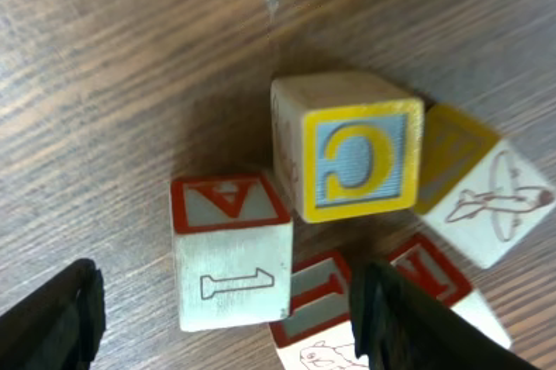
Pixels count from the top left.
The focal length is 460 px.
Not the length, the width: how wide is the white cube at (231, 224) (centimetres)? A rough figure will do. My estimate is 3 cm.
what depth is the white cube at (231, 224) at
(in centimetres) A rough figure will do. Roughly 11 cm.
